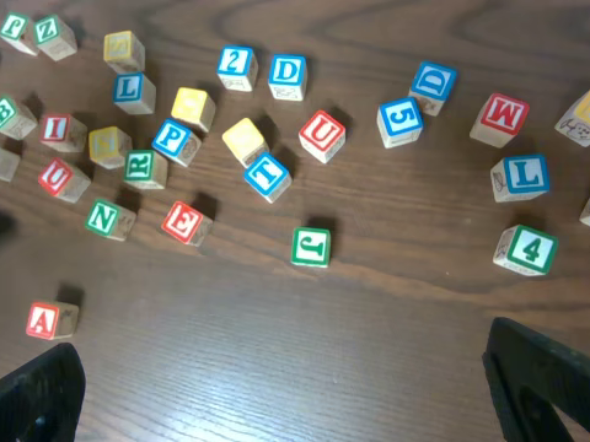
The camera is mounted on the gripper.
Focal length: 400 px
jaw alignment to the blue-lettered block seen at (x=133, y=87):
13.7 cm to the left; 2.6 cm up
sideways move to the cube seen at (x=526, y=247):
19.3 cm to the right
the cube seen at (x=526, y=247) camera distance:
30.0 cm
forward gap from the jaw tips along the gripper's axis to the blue-lettered block seen at (x=133, y=87):
33.7 cm
